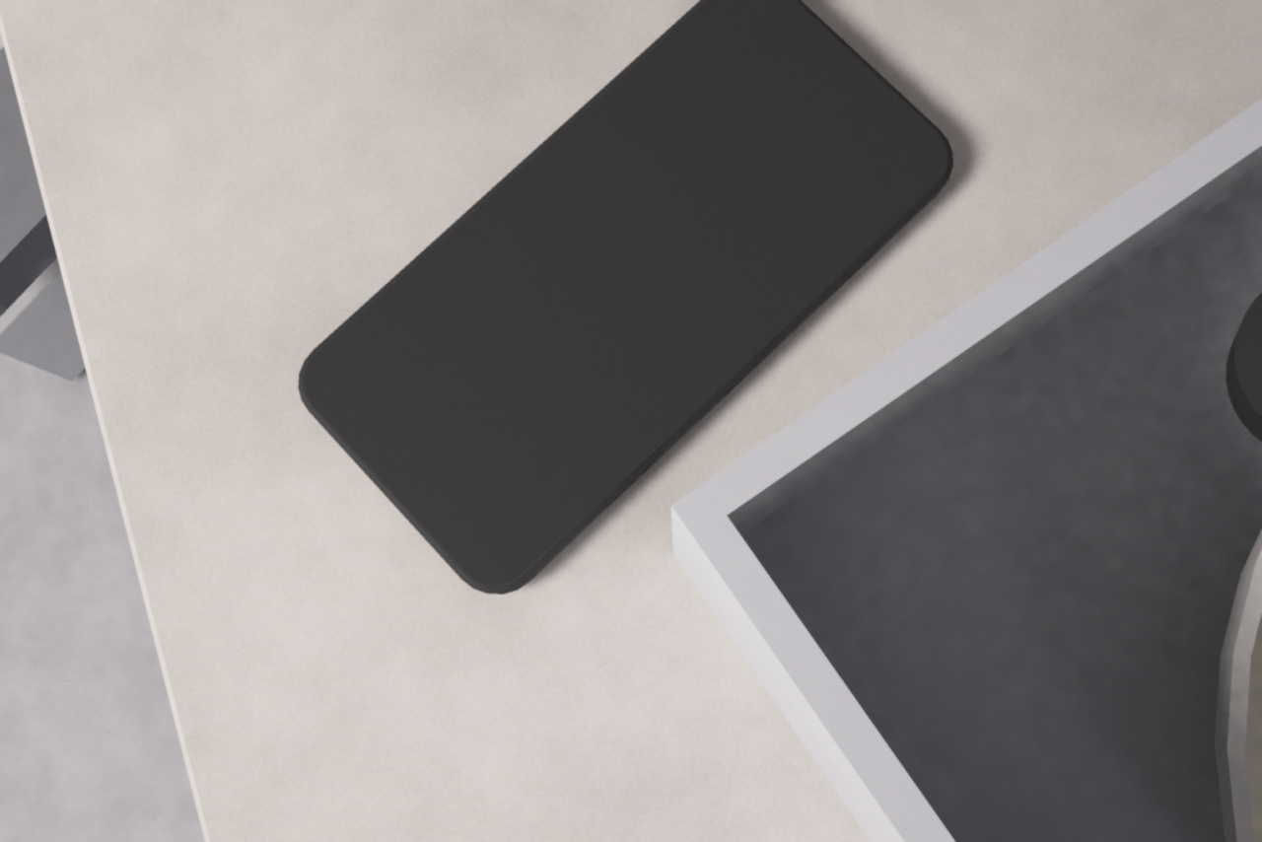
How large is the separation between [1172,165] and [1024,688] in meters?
0.141

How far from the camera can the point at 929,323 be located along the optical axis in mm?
287

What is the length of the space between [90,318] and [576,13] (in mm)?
145

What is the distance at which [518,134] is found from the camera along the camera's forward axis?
299 mm

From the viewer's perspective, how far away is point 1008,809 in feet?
0.868

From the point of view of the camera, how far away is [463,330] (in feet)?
0.926

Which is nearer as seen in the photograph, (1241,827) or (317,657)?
(1241,827)

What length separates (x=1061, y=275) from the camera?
165 millimetres

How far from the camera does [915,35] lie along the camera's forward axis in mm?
299

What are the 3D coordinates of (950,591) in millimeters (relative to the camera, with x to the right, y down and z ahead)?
(74, 39, 273)

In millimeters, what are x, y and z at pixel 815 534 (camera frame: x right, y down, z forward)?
(43, 27, 276)

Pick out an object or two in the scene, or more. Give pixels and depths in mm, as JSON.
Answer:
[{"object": "phone", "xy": [622, 282], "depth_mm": 283}]

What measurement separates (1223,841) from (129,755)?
1125mm

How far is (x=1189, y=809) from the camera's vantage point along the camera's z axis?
26.3 cm

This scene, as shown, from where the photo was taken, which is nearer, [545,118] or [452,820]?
[452,820]

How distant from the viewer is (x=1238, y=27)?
0.973 feet

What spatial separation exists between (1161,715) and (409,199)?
0.707 ft

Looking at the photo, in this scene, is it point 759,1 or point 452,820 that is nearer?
point 452,820
